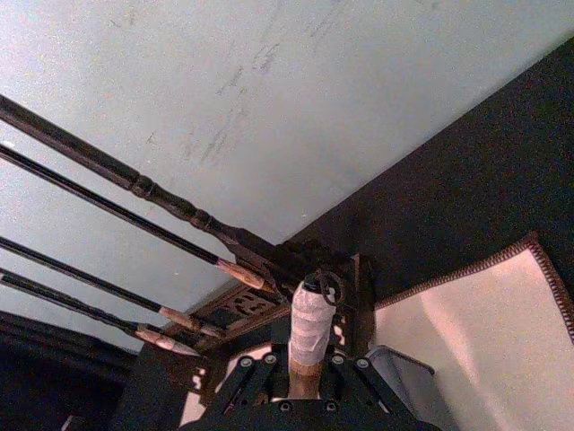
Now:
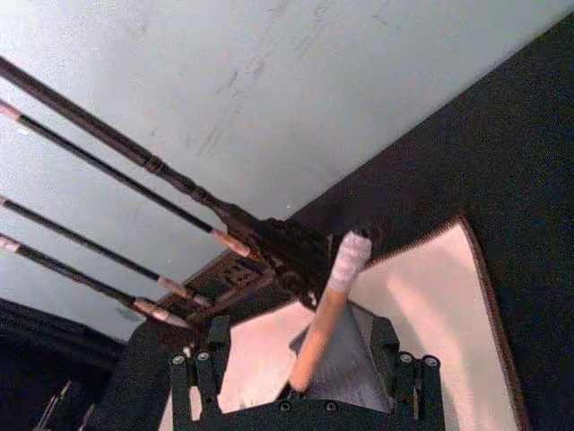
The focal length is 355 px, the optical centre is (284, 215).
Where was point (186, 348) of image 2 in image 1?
[195, 377]
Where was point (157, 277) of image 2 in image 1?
[158, 307]
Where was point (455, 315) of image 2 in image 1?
[535, 374]
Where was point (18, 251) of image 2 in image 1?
[1, 282]
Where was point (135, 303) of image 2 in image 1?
[138, 333]
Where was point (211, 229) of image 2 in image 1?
[216, 259]
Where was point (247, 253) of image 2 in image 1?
[260, 286]
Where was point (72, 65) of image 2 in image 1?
[53, 67]
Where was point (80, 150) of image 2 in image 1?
[50, 173]
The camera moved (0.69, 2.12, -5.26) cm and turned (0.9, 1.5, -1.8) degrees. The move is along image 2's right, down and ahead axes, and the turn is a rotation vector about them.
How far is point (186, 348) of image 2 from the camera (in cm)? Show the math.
In image 1: (195, 377)
Lens distortion: small
Corrected for the turn = (195, 377) rotated by (-0.9, -1.5, 1.8) degrees = (179, 382)
Disparity in y = 382 - 348 = 34 px
Pixels from centre = 382 - 215 = 167 px
Depth = (focal length * move down - pixels from centre * move ahead) / disparity = (355 * 2.12 - 167 * (-5.26)) / 34 = (752.6 - (-878.42)) / 34 = 1631.02 / 34 = 48.0 cm
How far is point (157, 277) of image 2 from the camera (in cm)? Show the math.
In image 1: (158, 307)
Lens distortion: small
Corrected for the turn = (158, 307) rotated by (-0.9, -1.5, 1.8) degrees = (144, 310)
Disparity in y = 310 - 277 = 33 px
Pixels from centre = 310 - 215 = 95 px
Depth = (focal length * move down - pixels from centre * move ahead) / disparity = (355 * 2.12 - 95 * (-5.26)) / 33 = (752.6 - (-499.7)) / 33 = 1252.3 / 33 = 37.9 cm
